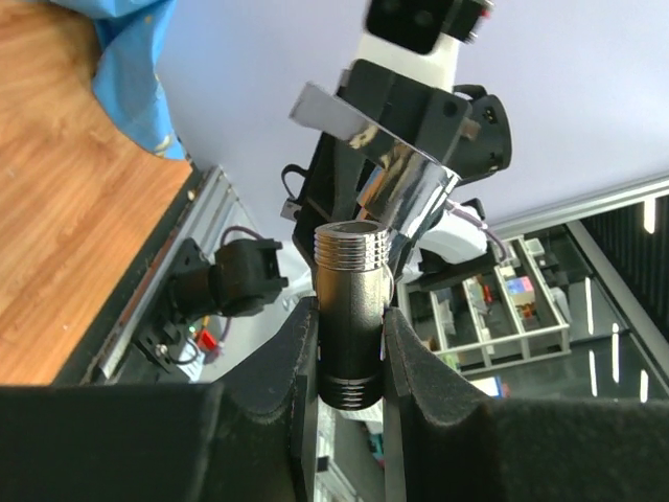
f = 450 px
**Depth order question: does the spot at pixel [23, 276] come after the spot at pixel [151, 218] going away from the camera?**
No.

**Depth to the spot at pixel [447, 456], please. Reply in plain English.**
From where the picture was taken, the spot at pixel [447, 456] is about 4.9 cm away.

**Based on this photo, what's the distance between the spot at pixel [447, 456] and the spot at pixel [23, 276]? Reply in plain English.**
Straight-line distance, the spot at pixel [447, 456] to the spot at pixel [23, 276]: 45.2 cm.

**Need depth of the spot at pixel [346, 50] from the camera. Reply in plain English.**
The depth of the spot at pixel [346, 50] is 69.5 cm.

